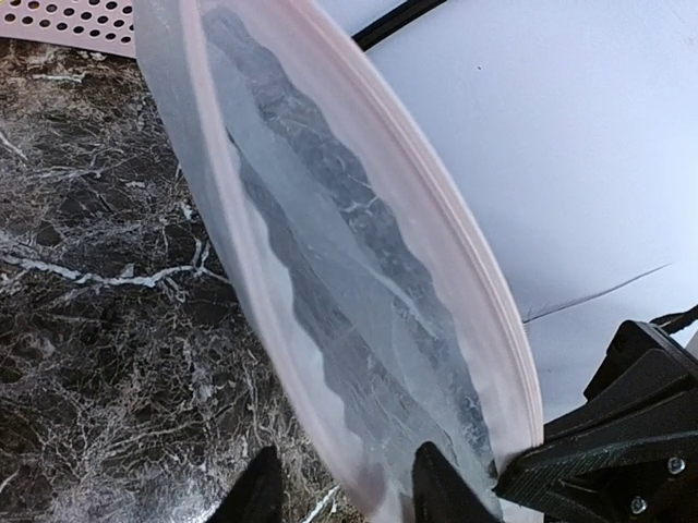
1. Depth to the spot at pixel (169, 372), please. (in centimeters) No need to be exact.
22 centimeters
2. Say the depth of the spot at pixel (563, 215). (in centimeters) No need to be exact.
52 centimeters
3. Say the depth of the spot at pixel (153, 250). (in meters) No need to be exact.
0.24 meters
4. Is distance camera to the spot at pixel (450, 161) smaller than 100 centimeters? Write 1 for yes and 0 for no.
1
